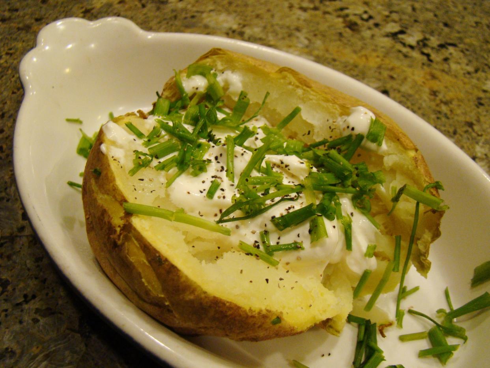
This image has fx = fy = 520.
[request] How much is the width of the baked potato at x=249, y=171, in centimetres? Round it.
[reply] 9 cm or so.
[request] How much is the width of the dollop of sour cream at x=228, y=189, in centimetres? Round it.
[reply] 6 cm or so.
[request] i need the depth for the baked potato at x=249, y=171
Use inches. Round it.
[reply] That's 6 in.
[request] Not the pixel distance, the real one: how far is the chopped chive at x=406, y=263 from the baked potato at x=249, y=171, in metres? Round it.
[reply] About 0.06 m.
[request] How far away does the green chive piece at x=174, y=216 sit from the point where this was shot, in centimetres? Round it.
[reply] 15 cm from the camera.
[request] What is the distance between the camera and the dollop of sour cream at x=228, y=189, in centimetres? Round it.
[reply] About 16 cm from the camera.
